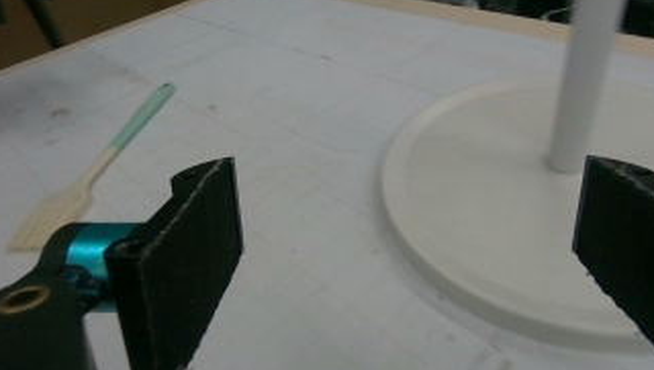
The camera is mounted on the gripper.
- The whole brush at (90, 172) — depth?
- 33.5 cm
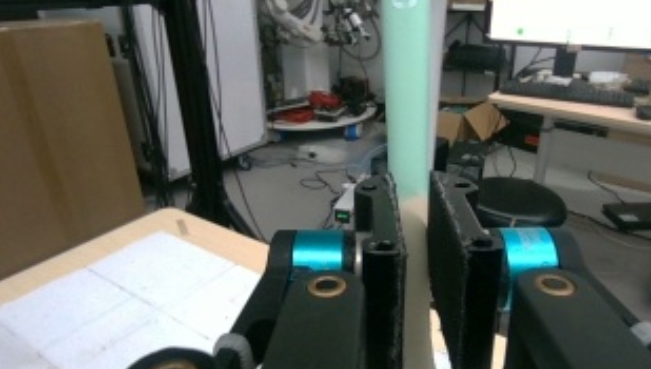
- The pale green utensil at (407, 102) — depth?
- 11.3 cm
